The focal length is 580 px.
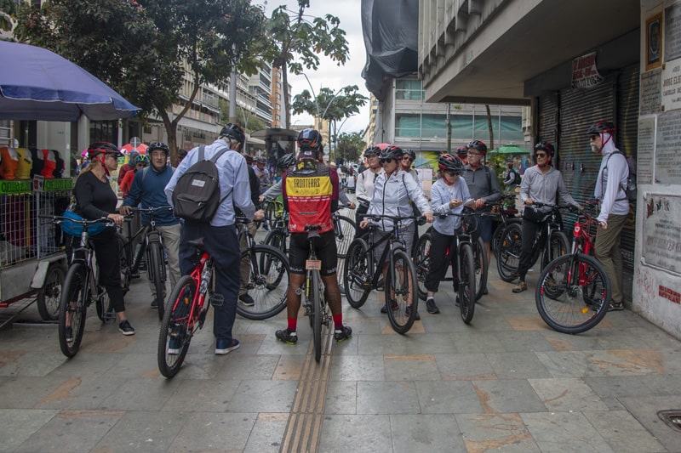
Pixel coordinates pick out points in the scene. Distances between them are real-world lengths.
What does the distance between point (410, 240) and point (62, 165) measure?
3.97 m

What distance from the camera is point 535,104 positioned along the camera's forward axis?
37.4ft

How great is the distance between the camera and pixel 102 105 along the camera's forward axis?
667 cm

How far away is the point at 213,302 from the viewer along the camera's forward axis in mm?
4914

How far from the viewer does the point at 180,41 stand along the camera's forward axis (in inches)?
502

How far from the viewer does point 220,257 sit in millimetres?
4910

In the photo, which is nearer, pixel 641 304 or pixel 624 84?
pixel 641 304

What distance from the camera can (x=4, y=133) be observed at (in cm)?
990

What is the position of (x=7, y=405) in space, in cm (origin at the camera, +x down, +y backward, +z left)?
(124, -402, 230)

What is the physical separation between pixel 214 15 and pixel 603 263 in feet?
32.6

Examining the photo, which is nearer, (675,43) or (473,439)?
(473,439)

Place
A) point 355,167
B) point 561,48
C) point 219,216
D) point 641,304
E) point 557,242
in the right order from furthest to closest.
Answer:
point 355,167 → point 561,48 → point 557,242 → point 641,304 → point 219,216

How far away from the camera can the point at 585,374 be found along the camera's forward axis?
4504mm

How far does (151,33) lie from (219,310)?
8.73 meters

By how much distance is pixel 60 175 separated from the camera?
21.0ft

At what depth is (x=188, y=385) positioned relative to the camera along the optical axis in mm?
4391

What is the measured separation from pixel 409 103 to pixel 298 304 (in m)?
44.5

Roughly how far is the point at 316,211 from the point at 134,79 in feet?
28.7

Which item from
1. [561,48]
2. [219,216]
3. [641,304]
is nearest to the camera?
[219,216]

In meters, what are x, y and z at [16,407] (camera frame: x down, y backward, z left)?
(1.24, -3.99, 2.22)

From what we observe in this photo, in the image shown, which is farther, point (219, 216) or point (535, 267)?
point (535, 267)

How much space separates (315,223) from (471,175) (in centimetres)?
324

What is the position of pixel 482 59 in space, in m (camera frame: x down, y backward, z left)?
(-2.83, -9.80, -2.39)
